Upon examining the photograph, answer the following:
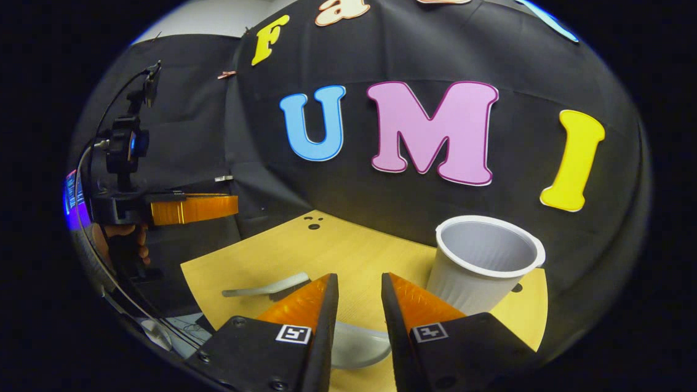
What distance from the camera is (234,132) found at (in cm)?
89.6

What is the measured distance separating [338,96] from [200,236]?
1038 millimetres

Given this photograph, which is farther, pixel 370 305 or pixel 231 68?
pixel 231 68

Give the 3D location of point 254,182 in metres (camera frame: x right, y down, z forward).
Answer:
(-0.495, -0.078, 0.958)

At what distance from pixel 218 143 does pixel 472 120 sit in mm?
1116

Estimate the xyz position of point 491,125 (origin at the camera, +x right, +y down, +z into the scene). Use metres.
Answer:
(0.335, -0.189, 0.347)

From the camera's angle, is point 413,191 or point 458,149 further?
point 413,191

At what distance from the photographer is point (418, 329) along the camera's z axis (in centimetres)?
6.3

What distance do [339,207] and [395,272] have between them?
0.40 meters

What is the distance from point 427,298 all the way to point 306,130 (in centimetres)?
72.1

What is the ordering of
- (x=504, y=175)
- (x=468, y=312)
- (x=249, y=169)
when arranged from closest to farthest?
1. (x=468, y=312)
2. (x=504, y=175)
3. (x=249, y=169)

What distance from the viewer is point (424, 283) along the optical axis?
0.46 metres

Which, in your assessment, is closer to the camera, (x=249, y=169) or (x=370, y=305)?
(x=370, y=305)

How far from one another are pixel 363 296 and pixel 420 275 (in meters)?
0.18

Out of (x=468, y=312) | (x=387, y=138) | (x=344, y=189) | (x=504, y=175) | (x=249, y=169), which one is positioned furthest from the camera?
(x=249, y=169)

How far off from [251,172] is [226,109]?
0.46 m

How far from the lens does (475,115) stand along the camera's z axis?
358 mm

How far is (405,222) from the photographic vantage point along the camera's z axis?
0.66m

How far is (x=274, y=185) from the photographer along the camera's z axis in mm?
954

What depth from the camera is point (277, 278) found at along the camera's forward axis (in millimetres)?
499

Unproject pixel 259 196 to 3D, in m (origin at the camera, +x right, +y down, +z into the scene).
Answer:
(-0.473, 0.006, 0.979)

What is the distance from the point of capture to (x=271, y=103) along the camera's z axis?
74.4cm

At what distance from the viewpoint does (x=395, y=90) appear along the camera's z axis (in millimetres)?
441
